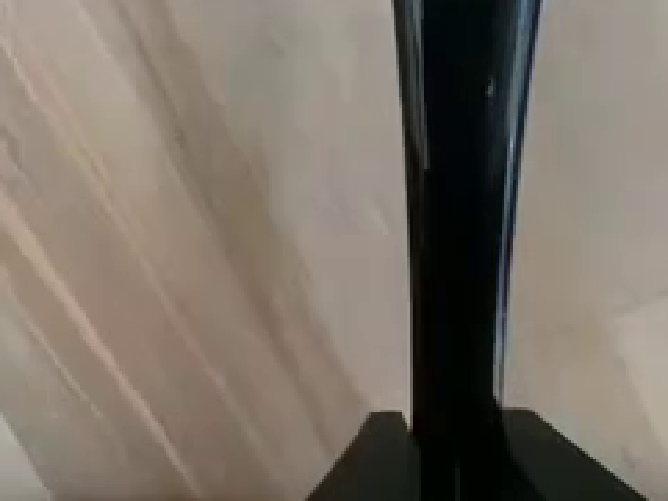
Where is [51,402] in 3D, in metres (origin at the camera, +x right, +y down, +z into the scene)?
(-0.043, 0.023, 0.138)

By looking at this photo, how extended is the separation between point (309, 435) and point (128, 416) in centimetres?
2.8

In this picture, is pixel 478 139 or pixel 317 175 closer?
pixel 478 139

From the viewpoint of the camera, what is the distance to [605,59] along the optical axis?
4.50 inches

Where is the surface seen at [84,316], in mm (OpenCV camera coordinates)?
(-37, 10, 134)

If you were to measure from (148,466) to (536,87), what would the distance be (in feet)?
0.264

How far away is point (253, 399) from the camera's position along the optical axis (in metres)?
0.133

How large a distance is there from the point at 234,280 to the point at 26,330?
0.034 meters

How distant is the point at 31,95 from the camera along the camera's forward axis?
12.7 cm

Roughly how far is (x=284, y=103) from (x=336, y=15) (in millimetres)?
14

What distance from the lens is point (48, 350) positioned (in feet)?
0.446

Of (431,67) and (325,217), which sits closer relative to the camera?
(431,67)

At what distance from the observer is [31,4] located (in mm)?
124

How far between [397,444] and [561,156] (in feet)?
0.154

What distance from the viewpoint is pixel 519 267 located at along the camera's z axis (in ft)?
0.400

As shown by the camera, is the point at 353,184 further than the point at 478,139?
Yes

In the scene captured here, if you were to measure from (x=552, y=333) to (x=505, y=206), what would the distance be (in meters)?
0.045

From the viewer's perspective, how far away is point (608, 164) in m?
0.117

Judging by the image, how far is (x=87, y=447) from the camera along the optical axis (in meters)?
0.139

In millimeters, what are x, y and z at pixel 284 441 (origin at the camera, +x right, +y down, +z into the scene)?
(-7, 29, 134)

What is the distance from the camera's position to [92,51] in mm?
124
